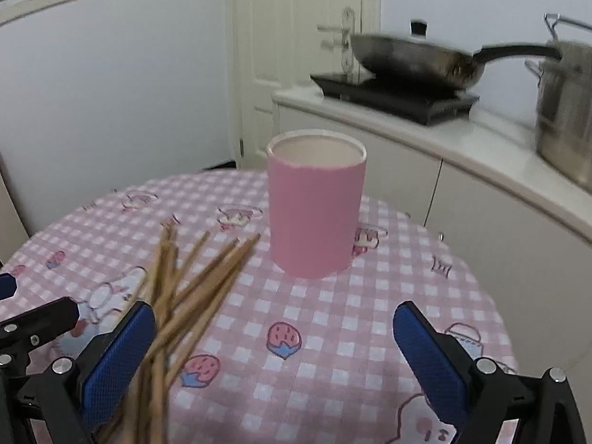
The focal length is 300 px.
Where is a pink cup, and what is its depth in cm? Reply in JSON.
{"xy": [315, 169], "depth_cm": 19.8}
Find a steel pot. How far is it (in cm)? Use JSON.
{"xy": [413, 57], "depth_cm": 43.5}
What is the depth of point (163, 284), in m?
0.250
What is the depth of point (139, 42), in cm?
119.5
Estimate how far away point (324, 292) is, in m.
0.246
